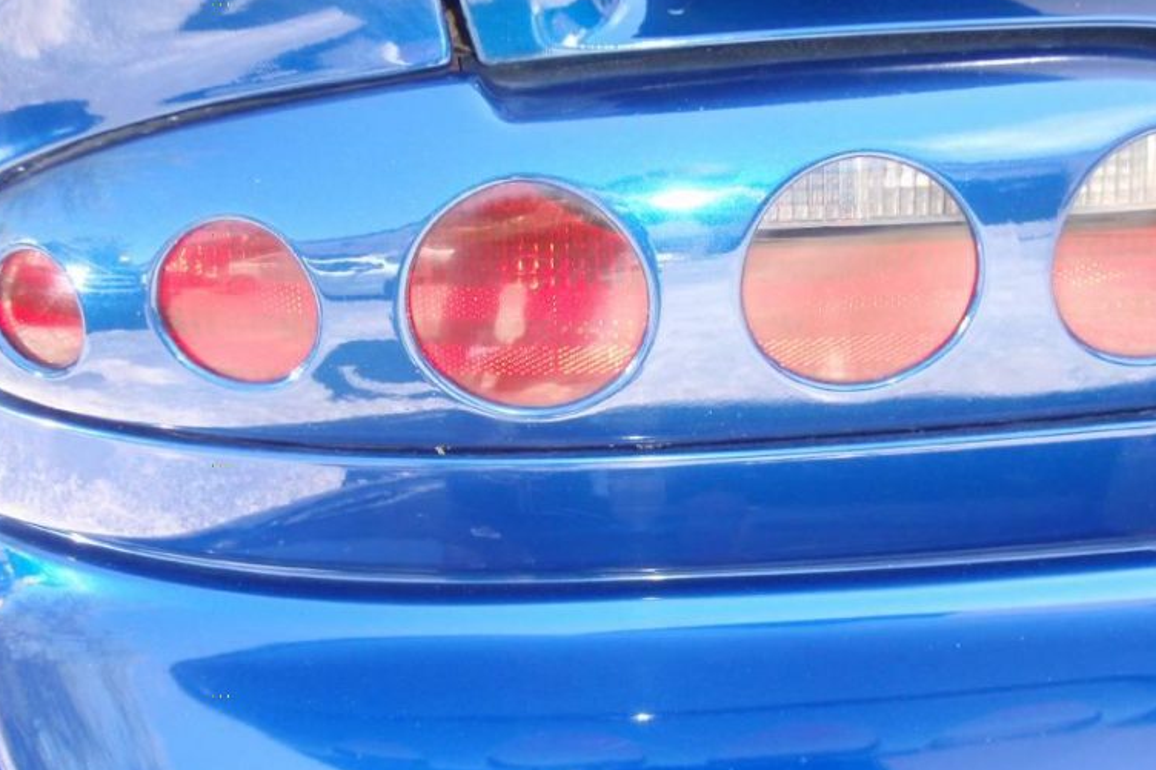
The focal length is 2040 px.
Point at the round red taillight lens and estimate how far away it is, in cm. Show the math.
Location: (526, 295)
Edge pixels: (409, 271), (646, 323)
Size in pixels = √((646 − 409)² + (323 − 271)²) = 243 px
Real size ≈ 9.5 cm
Distance from the camera = focal length × real size / size in pixels = 2040 × 9.5 / 243 = 79.8 cm
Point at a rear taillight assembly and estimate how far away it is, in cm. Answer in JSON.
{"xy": [800, 277], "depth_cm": 79.3}
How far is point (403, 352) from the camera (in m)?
0.802
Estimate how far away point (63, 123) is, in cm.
78.3
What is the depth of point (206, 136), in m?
0.780
